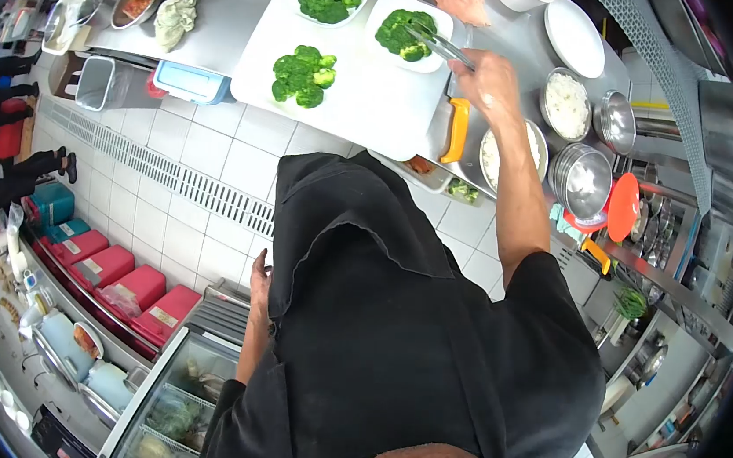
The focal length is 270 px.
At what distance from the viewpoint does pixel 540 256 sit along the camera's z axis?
12.26 inches

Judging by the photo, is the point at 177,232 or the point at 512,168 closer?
the point at 512,168

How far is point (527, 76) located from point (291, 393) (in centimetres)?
72.7

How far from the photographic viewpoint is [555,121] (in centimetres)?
44.9

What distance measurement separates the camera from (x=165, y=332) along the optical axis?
1.10 meters

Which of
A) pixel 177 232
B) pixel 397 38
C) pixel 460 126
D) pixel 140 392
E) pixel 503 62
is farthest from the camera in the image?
pixel 177 232

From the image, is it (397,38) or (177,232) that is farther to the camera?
(177,232)

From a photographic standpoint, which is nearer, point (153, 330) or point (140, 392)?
point (140, 392)

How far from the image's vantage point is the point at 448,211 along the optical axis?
1504 millimetres

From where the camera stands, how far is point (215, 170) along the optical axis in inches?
51.77

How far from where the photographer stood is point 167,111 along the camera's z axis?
1166 mm

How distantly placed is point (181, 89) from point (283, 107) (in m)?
0.74

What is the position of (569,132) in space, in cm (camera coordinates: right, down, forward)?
(47.0, -21.4, 45.8)

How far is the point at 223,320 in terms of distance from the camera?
123.4 centimetres

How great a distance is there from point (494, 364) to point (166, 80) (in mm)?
1297

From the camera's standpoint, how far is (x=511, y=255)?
1.164 feet

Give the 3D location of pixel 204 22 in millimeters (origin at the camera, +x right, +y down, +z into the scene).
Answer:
(-365, -477, 399)

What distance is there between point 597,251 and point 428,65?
2.248 feet

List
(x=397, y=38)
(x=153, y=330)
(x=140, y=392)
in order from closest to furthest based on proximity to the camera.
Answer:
(x=397, y=38)
(x=140, y=392)
(x=153, y=330)

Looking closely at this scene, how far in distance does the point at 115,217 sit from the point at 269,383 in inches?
80.99

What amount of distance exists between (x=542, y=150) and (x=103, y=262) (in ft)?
7.49

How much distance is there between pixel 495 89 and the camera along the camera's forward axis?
276 mm

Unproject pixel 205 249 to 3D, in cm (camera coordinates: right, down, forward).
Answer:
(-100.6, 13.3, 147.8)
